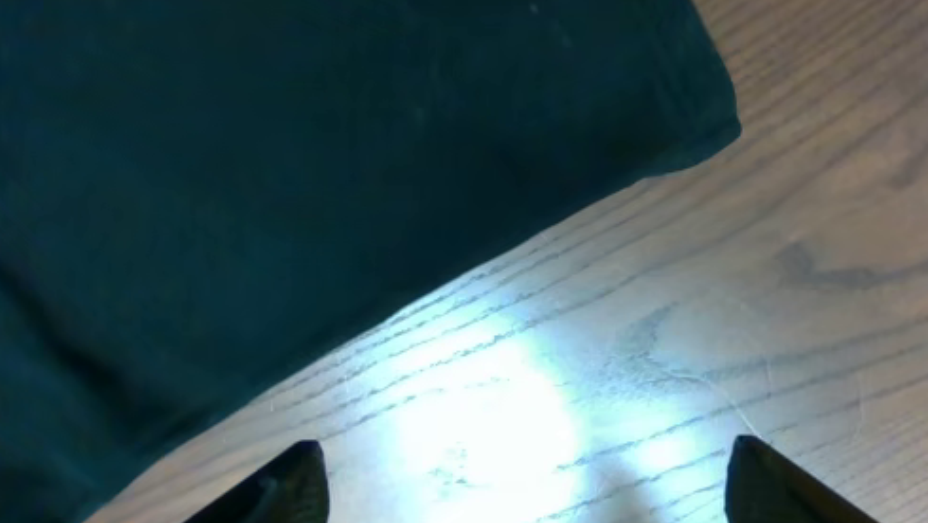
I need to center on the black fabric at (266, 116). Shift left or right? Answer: Left
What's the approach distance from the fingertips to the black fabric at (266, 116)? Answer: 0.15 metres
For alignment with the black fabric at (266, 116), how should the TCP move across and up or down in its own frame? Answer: 0.09 metres left and 0.03 metres up
